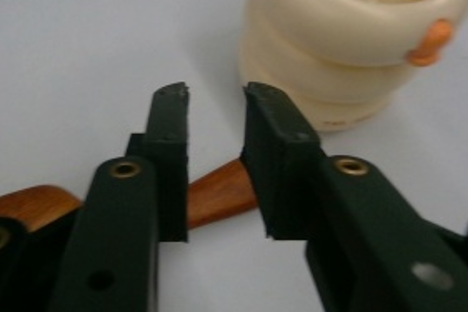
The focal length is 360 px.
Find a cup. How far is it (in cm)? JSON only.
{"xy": [345, 22], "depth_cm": 14.9}
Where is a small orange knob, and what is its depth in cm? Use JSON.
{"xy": [430, 42], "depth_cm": 15.0}
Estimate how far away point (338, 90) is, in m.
0.186
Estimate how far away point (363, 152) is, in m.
0.224
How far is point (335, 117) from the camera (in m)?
0.208
